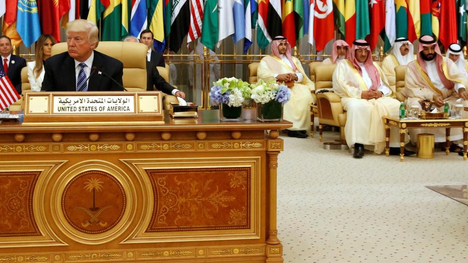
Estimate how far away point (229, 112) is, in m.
2.664
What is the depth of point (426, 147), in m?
5.680
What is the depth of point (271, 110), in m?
2.602
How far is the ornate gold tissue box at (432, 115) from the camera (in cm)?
557.4
